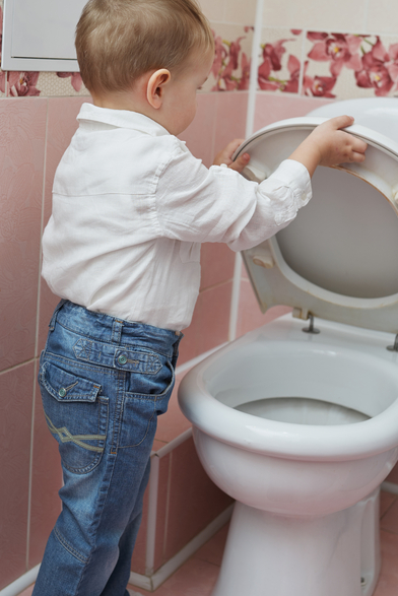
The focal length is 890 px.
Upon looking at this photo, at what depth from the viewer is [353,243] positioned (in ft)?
4.83

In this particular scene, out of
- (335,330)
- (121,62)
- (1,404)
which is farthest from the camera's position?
(335,330)

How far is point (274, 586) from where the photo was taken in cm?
137

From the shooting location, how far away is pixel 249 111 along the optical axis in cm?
189

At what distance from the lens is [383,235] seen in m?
1.44

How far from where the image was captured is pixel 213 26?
168cm

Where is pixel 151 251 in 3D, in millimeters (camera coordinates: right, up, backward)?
(-60, 59, -1120)

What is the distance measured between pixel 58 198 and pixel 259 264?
19.3 inches

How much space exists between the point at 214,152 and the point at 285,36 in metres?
0.29

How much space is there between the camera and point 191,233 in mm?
1098

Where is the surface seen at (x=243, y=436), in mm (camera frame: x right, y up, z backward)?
(59, -185, -1205)

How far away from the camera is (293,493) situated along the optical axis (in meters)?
1.24

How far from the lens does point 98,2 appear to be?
1.10 meters

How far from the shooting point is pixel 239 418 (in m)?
1.22

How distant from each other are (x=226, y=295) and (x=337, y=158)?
76cm

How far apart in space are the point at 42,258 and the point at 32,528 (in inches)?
17.6

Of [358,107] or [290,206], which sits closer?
[290,206]

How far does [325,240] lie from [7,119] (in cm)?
57

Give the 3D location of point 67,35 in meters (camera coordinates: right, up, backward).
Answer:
(-0.19, 0.39, -1.29)

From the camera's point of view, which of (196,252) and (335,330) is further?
(335,330)

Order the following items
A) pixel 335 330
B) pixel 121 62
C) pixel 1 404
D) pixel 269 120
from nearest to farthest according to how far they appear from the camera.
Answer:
pixel 121 62 → pixel 1 404 → pixel 335 330 → pixel 269 120

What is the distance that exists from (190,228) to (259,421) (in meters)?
0.30

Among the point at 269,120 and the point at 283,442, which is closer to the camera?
the point at 283,442
